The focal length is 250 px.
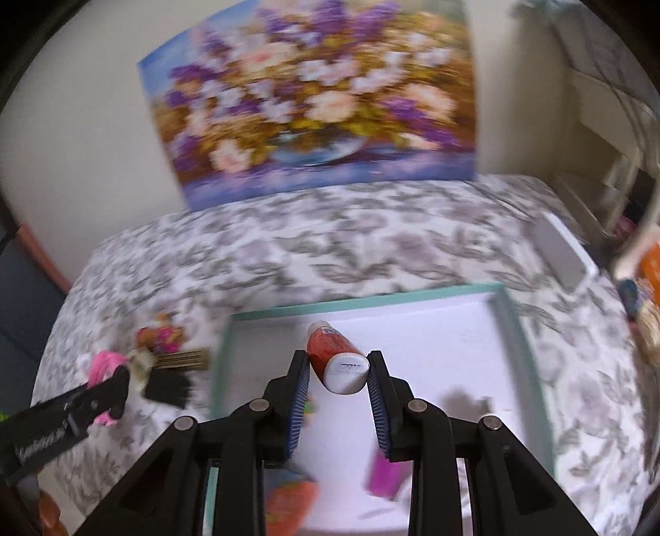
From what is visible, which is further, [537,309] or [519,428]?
[537,309]

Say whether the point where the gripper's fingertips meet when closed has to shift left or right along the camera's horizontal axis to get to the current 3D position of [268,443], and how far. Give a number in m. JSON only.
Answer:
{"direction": "left", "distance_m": 0.020}

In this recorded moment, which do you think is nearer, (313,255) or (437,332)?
(437,332)

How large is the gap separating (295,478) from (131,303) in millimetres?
405

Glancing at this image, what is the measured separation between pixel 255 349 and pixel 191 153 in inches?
16.14

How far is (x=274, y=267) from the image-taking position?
1.080ft

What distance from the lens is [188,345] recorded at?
277 millimetres

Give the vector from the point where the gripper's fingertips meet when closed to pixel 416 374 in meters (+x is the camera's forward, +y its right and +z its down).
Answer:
(0.084, 0.073, 0.040)

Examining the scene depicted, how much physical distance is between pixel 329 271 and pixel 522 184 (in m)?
0.42

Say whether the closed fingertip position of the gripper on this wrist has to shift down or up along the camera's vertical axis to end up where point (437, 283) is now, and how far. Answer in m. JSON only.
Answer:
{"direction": "up", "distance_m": 0.044}

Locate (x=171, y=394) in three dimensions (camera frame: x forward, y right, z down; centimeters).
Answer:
(21.3, -17.2, 11.1)

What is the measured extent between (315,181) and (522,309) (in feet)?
1.25

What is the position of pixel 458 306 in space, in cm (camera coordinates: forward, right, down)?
(24.4, 13.0, 1.7)

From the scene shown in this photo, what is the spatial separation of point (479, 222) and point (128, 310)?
58.9cm

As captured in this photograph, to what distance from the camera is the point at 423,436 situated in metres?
0.06

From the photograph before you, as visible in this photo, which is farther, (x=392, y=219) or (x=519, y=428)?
(x=392, y=219)

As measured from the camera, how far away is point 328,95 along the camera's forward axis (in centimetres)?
31.2

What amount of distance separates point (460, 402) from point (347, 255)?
0.703ft

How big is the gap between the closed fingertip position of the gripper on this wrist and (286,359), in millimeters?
129

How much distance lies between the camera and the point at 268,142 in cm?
37.6

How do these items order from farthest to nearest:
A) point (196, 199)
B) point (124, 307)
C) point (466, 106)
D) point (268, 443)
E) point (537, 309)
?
point (196, 199) → point (124, 307) → point (466, 106) → point (537, 309) → point (268, 443)

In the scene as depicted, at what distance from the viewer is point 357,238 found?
0.33 metres

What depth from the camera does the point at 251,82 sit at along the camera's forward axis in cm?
29.5

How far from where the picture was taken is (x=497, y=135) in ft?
1.15

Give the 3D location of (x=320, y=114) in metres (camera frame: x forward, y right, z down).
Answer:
(0.337, -0.022, -0.282)

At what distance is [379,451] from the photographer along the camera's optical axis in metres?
0.18

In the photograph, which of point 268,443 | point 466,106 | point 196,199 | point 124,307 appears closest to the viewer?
point 268,443
